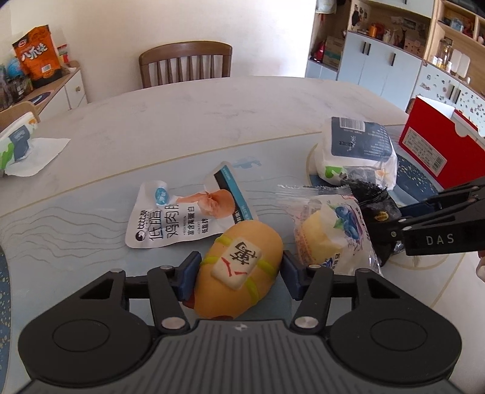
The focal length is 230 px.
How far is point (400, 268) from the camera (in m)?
0.174
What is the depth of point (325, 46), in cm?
221.0
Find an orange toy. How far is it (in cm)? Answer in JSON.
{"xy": [238, 271], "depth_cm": 11.6}
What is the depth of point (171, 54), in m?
0.847
